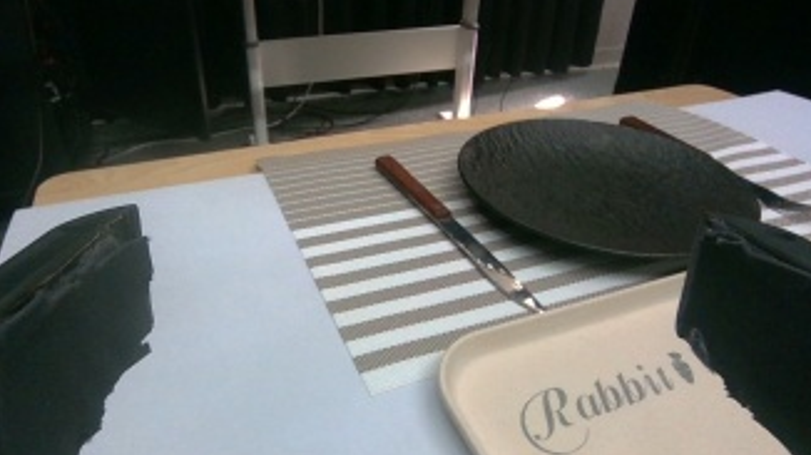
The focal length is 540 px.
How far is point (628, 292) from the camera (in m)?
0.300
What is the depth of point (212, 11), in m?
2.030
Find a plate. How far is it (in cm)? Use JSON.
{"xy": [605, 182], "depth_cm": 41.9}
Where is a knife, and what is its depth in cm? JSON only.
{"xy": [451, 229], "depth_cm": 37.1}
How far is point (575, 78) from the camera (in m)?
2.650
